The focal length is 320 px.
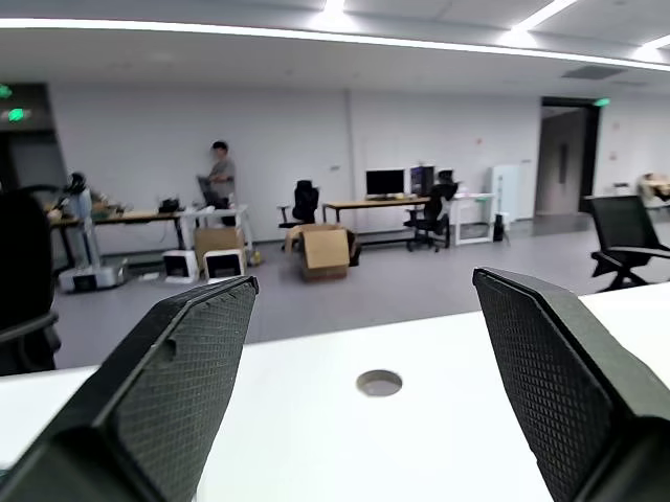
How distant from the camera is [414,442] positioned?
29.1cm

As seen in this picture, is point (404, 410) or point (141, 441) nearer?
point (141, 441)

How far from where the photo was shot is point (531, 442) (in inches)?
2.80

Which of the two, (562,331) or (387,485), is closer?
(562,331)

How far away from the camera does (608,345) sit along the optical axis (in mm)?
57

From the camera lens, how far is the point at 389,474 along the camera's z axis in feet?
0.861

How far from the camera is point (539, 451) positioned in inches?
2.66

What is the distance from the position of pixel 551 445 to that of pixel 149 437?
7.6 centimetres

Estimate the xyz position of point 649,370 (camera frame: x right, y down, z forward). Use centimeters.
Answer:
(5.0, 1.7, 5.2)

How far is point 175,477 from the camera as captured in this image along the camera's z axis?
61 millimetres

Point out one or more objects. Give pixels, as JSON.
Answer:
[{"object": "cardboard box", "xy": [324, 251]}, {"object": "green sign", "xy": [600, 101]}]

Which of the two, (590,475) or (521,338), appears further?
(521,338)

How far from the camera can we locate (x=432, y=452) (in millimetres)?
279

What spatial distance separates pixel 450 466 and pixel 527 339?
249 millimetres

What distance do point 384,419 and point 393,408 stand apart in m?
0.020

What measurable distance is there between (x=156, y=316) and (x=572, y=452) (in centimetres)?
8.4

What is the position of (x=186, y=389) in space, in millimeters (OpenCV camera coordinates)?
(-32, 25, 65)

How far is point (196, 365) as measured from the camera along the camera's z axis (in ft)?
0.222
